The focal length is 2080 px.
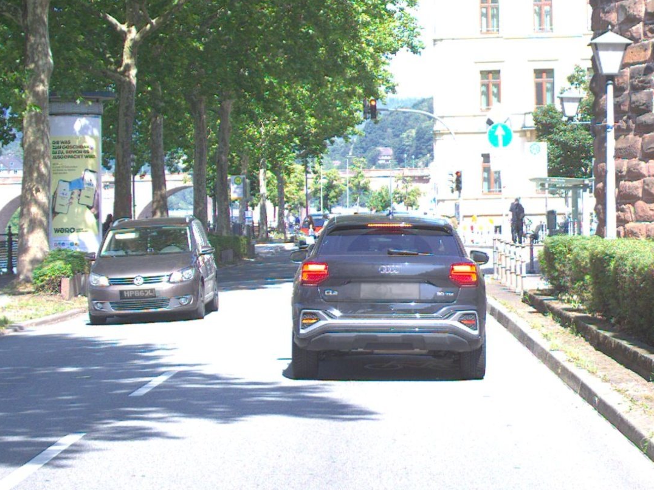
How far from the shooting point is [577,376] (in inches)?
755

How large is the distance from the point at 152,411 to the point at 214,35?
45.9m

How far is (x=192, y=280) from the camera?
32226mm

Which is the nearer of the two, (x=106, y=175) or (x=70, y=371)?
(x=70, y=371)

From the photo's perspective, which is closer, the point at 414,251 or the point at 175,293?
the point at 414,251

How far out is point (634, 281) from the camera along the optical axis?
20.6 metres

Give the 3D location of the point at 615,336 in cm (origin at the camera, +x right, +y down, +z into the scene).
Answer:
(288, 91, 2072)

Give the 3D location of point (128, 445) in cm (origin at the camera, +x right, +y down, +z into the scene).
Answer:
(-128, 128, 1350)

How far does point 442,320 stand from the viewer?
59.4 ft

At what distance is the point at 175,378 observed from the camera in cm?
1936

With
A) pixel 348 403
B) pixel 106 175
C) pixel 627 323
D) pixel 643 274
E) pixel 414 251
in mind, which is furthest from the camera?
pixel 106 175

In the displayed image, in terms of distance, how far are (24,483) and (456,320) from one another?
23.4 feet

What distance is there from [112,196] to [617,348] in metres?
26.3

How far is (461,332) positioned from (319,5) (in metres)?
46.6

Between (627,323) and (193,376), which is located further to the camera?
(627,323)

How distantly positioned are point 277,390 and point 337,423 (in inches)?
121

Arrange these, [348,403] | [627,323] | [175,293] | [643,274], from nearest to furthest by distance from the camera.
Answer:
[348,403] < [643,274] < [627,323] < [175,293]

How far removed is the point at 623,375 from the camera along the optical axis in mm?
17080

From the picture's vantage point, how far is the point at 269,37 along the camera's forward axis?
69.8m

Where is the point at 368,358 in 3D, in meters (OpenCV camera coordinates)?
(0.38, 1.03, 19.01)

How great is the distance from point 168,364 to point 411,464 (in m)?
9.28

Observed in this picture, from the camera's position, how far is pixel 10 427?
15099 millimetres

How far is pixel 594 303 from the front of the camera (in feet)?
87.2
